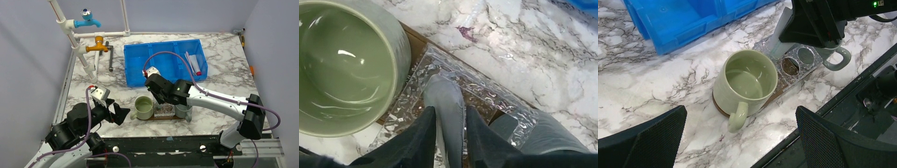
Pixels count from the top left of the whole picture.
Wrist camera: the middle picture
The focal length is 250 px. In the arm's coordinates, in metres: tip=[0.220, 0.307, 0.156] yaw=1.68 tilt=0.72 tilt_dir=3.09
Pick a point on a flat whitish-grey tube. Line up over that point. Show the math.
Flat whitish-grey tube: pixel (447, 116)
Where the gripper would land: (451, 112)
Offset right in the picture ≈ -0.005 m
Offset up in the picture ≈ 0.004 m
Picture right, in the arm's axes = (cos(yaw), sin(yaw)) = (cos(1.68), sin(1.68)) = (-0.109, 0.994)
Picture up, in the arm's axes = (-sin(yaw), cos(yaw)) = (-0.994, -0.109)
Move = offset right × picture right + offset up × picture up = -0.005 × (-0.109, 0.994) + 0.004 × (-0.994, -0.109) = (-0.003, -0.005) m
Goal = tip + move = (0.220, 0.307) + (-0.003, -0.005) = (0.217, 0.302) m
Length of the move = √((-0.003)² + (-0.005)²) = 0.006 m
Lined up before the move (within 0.02 m)? 0.006 < 0.02, so yes
